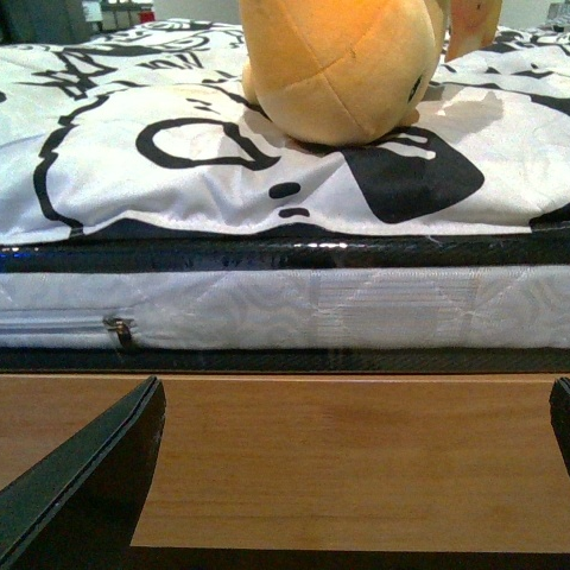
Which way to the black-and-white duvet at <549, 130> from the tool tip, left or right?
For the black-and-white duvet at <549, 130>, it's right.
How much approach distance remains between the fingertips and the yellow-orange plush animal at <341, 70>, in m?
Around 0.166 m to go.
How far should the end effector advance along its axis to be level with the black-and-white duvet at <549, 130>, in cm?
Still 21.3 cm.
